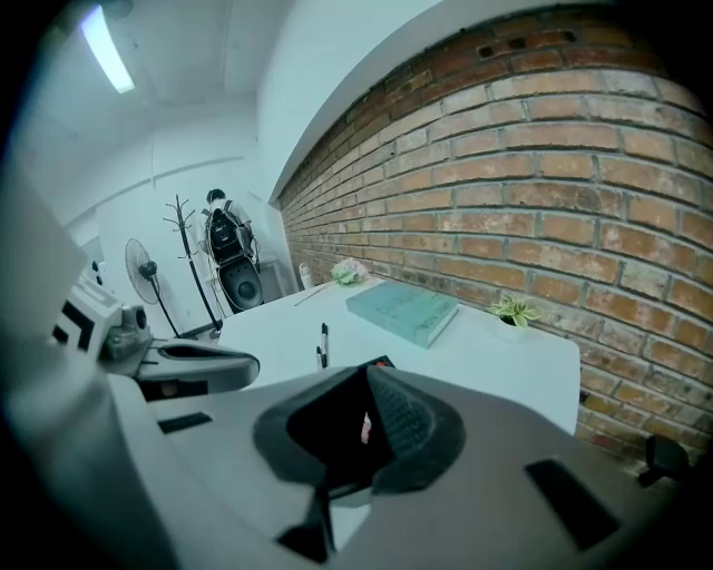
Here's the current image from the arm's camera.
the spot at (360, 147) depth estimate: 54.5 cm
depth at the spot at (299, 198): 125.8 cm
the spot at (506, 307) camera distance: 25.5 cm
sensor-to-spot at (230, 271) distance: 116.3 cm
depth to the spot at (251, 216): 183.5 cm
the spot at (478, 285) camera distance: 37.3 cm
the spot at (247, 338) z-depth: 38.5 cm
